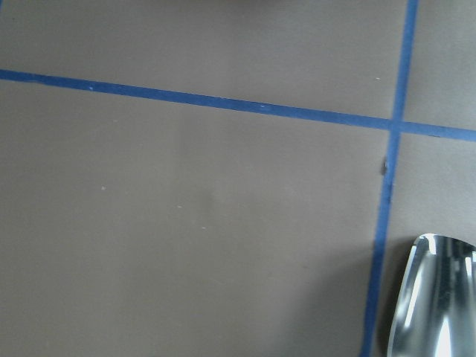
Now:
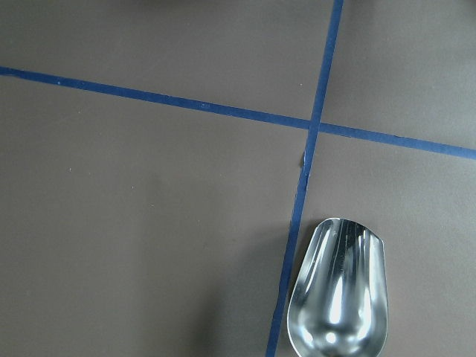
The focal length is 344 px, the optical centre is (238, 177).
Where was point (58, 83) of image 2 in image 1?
[90, 89]
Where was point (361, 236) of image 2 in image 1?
[469, 258]
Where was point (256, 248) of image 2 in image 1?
[333, 275]
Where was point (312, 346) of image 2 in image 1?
out of view
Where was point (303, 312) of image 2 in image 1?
[402, 354]
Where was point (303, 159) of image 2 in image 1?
[384, 165]
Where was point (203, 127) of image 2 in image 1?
[263, 132]
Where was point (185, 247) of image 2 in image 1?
[246, 277]
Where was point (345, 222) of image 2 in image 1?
[444, 239]
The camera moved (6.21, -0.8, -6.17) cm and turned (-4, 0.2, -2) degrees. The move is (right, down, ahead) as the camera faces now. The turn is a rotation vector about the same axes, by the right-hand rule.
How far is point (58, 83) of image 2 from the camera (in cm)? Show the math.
Same point in image 1: (90, 89)
Lens distortion: small
Corrected for the turn = (90, 89) rotated by (4, -0.2, 2) degrees = (89, 57)
Parallax in x = 89 − 58 = 31 px
Pixels from centre = 89 − 238 = -149 px
Depth = (focal length × move right − pixels from centre × move ahead) ÷ parallax = (344 × 6.21 − (-149) × (-6.17)) ÷ 31 = (2136.24 − 919.33) ÷ 31 = 1216.91 ÷ 31 = 39.3 cm
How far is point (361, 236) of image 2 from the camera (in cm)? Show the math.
Same point in image 1: (469, 258)
Lens distortion: small
Corrected for the turn = (469, 258) rotated by (4, -0.2, 2) degrees = (461, 241)
Parallax in x = 461 − 361 = 100 px
Pixels from centre = 461 − 238 = 223 px
Depth = (focal length × move right − pixels from centre × move ahead) ÷ parallax = (344 × 6.21 − 223 × (-6.17)) ÷ 100 = (2136.24 − (-1375.91)) ÷ 100 = 3512.15 ÷ 100 = 35.1 cm
